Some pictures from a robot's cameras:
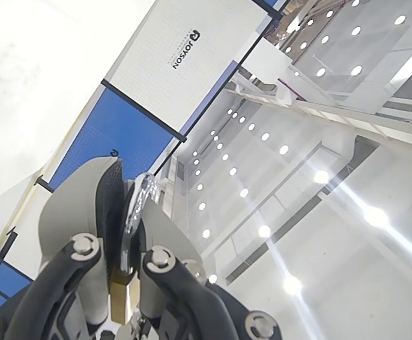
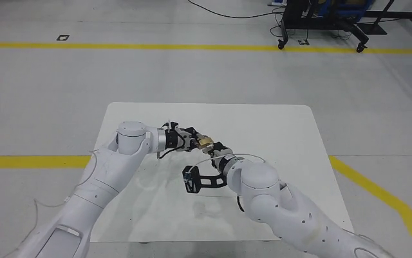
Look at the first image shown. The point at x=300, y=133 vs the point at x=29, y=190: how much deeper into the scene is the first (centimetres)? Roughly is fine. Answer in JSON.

{"value_cm": 709}

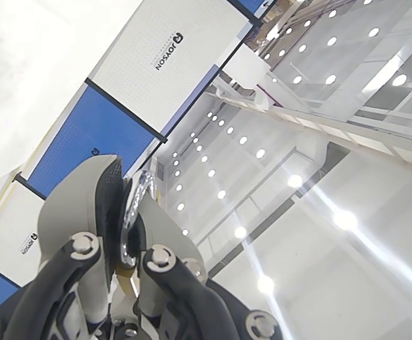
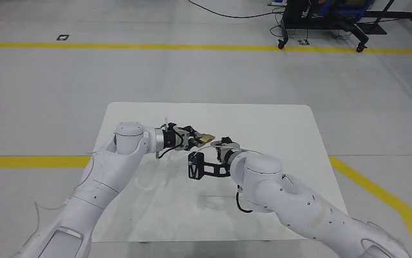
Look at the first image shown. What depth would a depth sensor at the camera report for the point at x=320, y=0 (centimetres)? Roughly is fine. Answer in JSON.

{"value_cm": 1217}

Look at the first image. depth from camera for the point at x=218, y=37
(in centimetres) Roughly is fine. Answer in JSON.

{"value_cm": 302}

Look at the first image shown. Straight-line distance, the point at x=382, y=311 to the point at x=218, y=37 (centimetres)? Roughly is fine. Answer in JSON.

{"value_cm": 734}

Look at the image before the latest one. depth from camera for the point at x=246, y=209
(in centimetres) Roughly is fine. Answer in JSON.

{"value_cm": 996}

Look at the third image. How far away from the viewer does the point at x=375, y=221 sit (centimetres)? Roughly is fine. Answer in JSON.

{"value_cm": 827}

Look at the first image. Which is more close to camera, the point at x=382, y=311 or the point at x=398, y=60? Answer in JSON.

{"value": "point at x=382, y=311"}

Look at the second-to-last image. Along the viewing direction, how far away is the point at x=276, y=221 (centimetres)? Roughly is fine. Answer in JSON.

{"value_cm": 956}

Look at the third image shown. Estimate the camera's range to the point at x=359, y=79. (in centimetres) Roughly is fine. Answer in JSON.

{"value_cm": 977}

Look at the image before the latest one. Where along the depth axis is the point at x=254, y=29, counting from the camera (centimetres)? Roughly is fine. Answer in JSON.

{"value_cm": 306}

